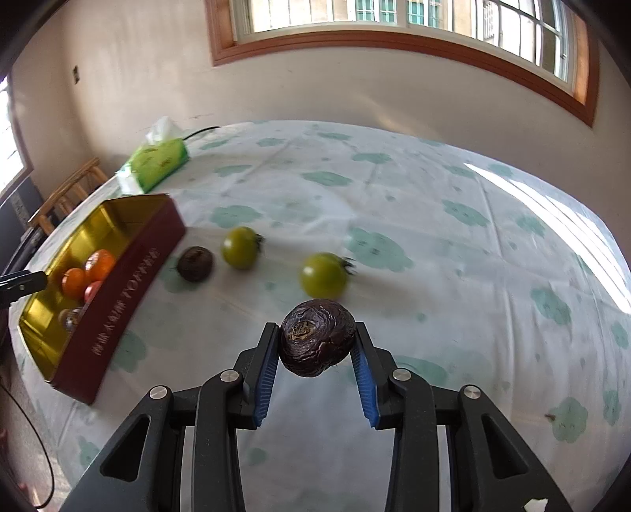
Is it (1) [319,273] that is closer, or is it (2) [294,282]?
(1) [319,273]

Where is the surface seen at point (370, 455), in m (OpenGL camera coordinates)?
(0.034, -0.113, -0.111)

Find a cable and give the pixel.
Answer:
(47, 457)

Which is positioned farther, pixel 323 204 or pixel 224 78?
pixel 224 78

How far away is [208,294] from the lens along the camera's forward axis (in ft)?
0.647

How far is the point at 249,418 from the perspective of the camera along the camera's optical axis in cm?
6.4

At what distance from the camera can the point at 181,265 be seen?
0.198 meters

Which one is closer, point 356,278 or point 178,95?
point 356,278

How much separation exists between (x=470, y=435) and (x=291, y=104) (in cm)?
101.5

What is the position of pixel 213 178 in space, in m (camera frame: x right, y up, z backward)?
(-0.158, 0.141, -0.341)

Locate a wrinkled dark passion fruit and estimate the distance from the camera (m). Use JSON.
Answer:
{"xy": [317, 338], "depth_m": 0.100}

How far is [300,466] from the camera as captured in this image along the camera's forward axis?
0.109 m

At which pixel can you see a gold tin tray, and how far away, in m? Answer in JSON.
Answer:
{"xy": [118, 208], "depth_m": 0.263}

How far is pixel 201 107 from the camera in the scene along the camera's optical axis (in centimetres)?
90.1

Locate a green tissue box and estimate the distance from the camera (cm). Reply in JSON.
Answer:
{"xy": [153, 162], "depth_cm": 33.7}

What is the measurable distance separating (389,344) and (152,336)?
0.193 m

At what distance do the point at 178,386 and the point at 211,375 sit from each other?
30 millimetres

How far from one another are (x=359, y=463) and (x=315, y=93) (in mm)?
976

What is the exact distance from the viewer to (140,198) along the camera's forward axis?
240mm

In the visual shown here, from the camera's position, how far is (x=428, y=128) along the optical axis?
0.668 m

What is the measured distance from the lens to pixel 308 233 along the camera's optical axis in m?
0.239
